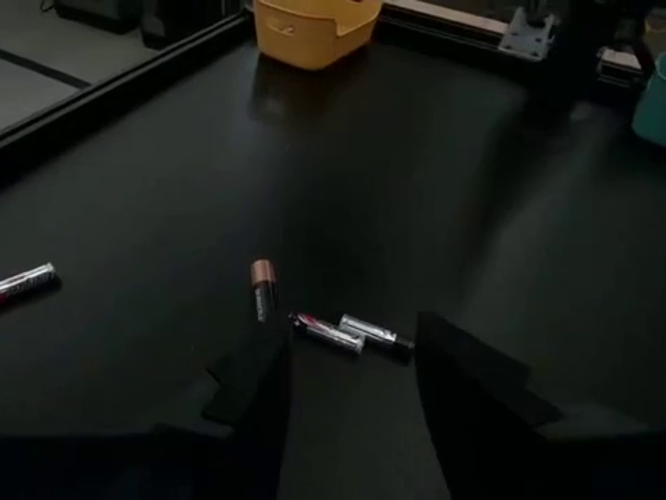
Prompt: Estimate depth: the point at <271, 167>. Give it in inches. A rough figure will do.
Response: 14 inches

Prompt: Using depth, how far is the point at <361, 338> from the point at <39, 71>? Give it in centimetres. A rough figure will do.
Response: 240 centimetres

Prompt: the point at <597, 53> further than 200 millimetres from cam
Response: Yes

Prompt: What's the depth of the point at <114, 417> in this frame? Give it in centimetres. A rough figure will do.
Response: 20 centimetres

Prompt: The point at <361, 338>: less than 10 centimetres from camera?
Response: No

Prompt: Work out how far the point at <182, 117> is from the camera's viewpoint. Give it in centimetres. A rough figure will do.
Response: 39 centimetres

